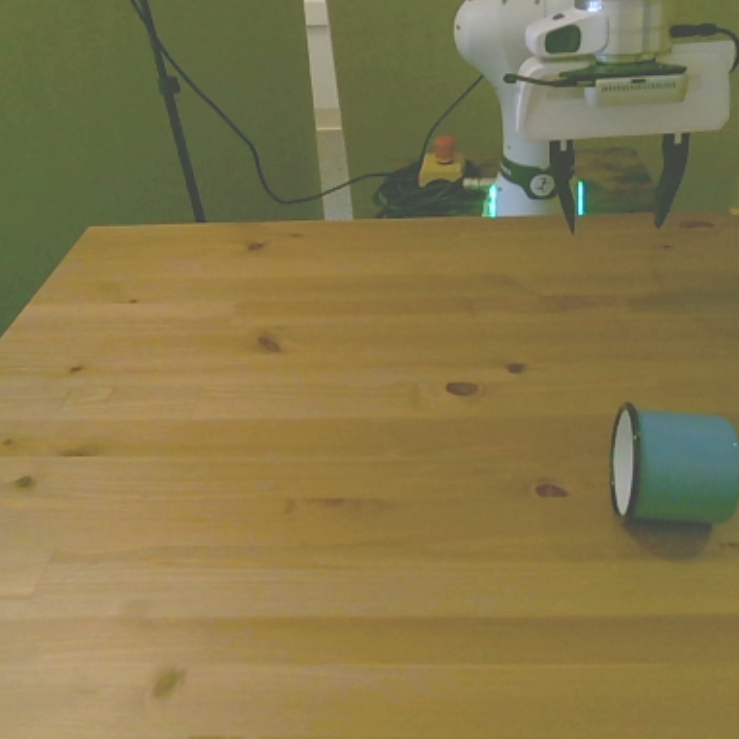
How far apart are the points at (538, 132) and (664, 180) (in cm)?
13.5
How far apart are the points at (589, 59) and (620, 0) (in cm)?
5.4
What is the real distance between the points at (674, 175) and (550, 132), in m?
0.13
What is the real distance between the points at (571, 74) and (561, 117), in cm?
4.1
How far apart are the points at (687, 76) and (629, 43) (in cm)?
7.6
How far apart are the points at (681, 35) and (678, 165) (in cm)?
12.0
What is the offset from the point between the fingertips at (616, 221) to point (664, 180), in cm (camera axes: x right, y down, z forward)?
3.9, -3.7, -3.2
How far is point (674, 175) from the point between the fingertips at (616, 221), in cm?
7.3
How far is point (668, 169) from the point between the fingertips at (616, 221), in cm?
7.3
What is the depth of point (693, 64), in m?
0.68
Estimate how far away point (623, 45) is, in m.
0.65
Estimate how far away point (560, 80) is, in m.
0.69
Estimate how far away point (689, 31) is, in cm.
68.2
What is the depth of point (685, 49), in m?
0.69
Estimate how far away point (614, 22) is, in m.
0.65
